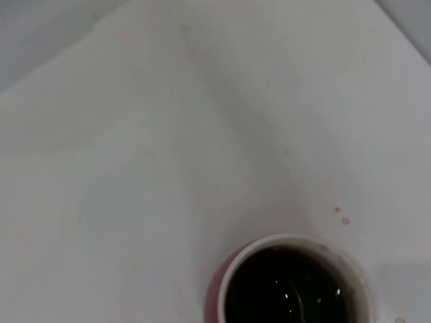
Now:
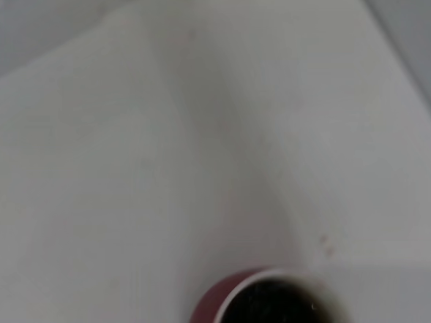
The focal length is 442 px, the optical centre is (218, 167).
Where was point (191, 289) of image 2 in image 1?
[201, 275]
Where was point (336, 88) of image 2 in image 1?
[334, 64]
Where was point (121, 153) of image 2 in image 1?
[123, 149]
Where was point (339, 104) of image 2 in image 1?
[339, 79]
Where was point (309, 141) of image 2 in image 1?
[311, 119]
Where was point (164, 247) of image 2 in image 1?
[172, 235]
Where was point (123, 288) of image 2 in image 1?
[134, 278]
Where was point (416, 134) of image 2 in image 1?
[423, 100]
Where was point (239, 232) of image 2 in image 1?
[246, 214]
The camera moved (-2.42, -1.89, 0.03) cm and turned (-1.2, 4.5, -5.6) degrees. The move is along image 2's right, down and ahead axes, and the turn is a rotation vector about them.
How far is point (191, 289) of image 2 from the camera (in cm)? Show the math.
In image 1: (201, 275)
Lens distortion: small
Without the rotation = (201, 275) rotated by (1.2, -4.5, 5.6) degrees = (156, 262)
Parallax in x = 156 - 191 = -35 px
Pixels from centre = 156 - 218 = -62 px
Depth = (focal length * move right - pixels from centre * move ahead) / parallax = (442 * (-2.42) - (-62) * 0.03) / (-35) = (-1069.64 - (-1.86)) / (-35) = -1067.78 / (-35) = 30.5 cm
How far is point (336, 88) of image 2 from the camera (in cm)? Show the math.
In image 1: (334, 64)
Lens distortion: small
Without the rotation = (334, 64) rotated by (1.2, -4.5, 5.6) degrees = (308, 66)
Parallax in x = 308 - 336 = -28 px
Pixels from centre = 308 - 218 = 90 px
Depth = (focal length * move right - pixels from centre * move ahead) / parallax = (442 * (-2.42) - 90 * 0.03) / (-28) = (-1069.64 - 2.7) / (-28) = -1072.34 / (-28) = 38.3 cm
